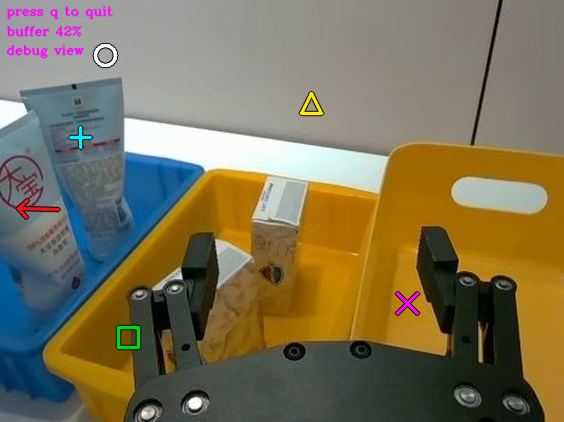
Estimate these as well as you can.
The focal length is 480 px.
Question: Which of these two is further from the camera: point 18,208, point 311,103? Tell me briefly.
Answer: Of point 18,208 and point 311,103, the more distant from the viewpoint is point 311,103.

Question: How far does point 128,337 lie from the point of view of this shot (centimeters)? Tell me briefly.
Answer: From the viewpoint of this photo, point 128,337 is 36.8 centimetres away.

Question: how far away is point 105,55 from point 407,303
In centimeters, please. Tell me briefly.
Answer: Measured in 3D, the distance from point 407,303 to point 105,55 is 54.3 centimetres.

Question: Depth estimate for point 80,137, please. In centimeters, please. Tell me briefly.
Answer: Point 80,137 lies at roughly 38.3 centimetres from the camera.

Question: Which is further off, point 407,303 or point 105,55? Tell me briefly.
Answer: Of point 407,303 and point 105,55, the camera is farther from point 105,55.

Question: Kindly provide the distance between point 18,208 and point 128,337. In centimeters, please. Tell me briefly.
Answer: distance from point 18,208 to point 128,337 is roughly 12.3 centimetres

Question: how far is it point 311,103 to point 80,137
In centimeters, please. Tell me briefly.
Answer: A straight line from point 311,103 to point 80,137 would be 31.4 centimetres long.

